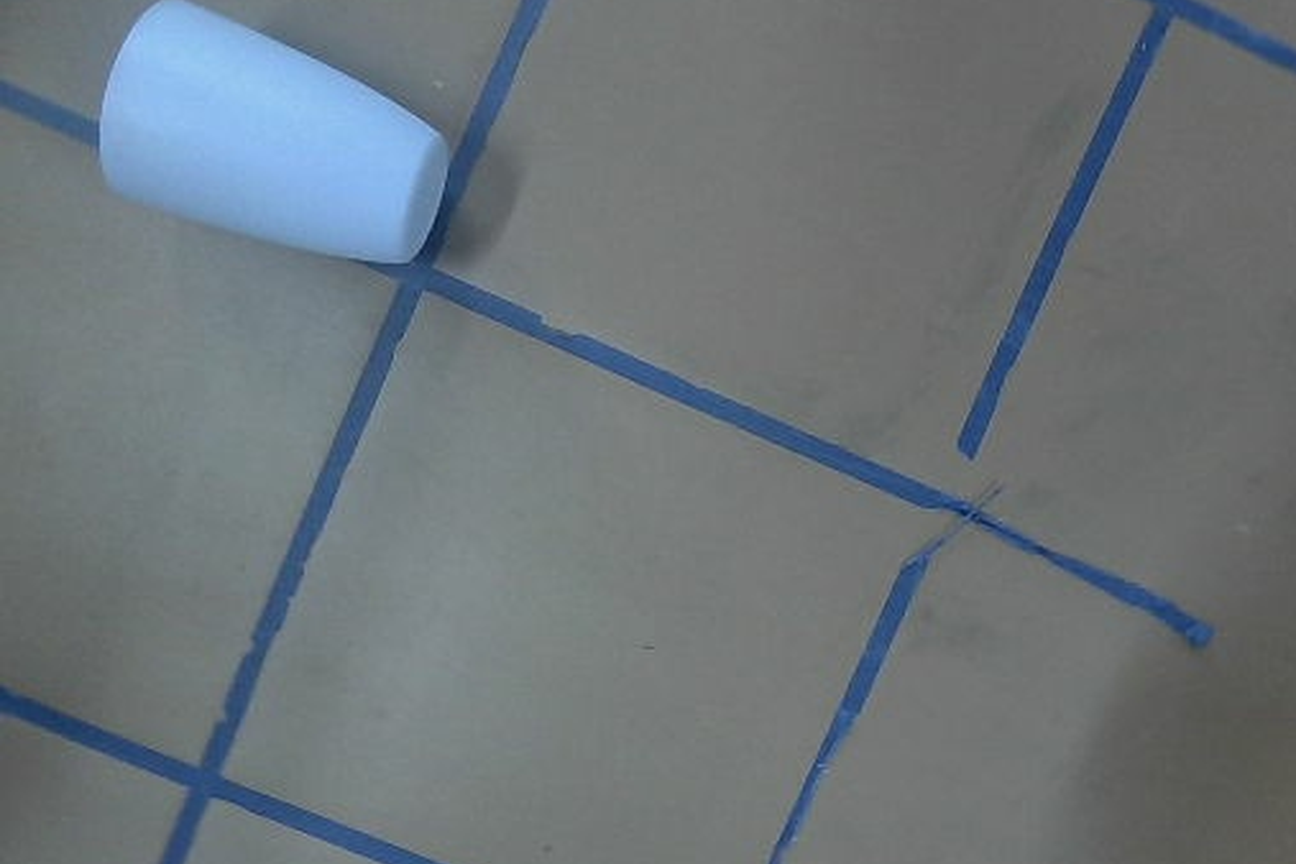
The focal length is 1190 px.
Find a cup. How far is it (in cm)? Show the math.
Position in the image: (231, 131)
Endpoints: (238, 230), (307, 57)
Size in the image = √((307 - 238)² + (230 - 57)²) = 186 px
Physical size ≈ 7.0 cm
Depth = focal length · physical size / size in the image = 1190 · 7.0 / 186 = 44.8 cm
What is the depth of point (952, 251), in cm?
51.4
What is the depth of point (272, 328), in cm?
50.0
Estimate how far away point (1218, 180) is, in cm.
51.8
